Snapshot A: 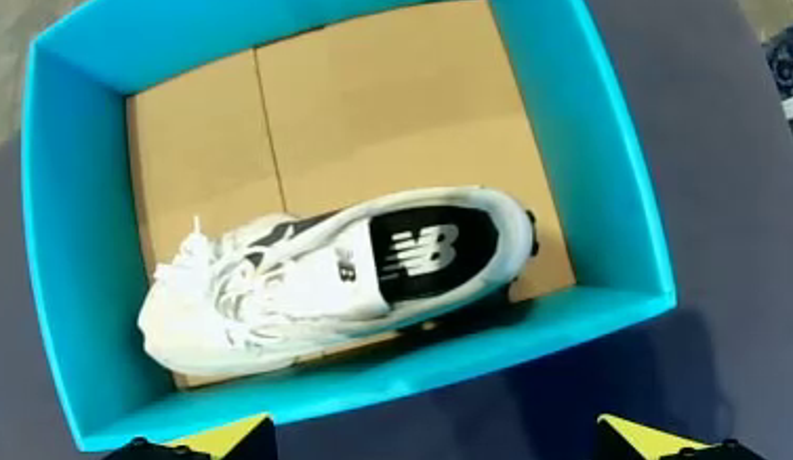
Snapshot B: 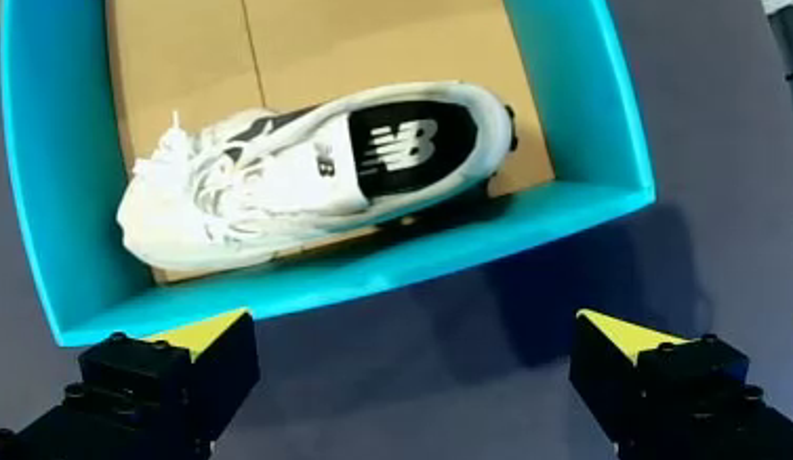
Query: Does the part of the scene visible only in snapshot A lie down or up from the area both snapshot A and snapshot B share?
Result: Up
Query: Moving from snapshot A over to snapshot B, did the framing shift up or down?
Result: Down
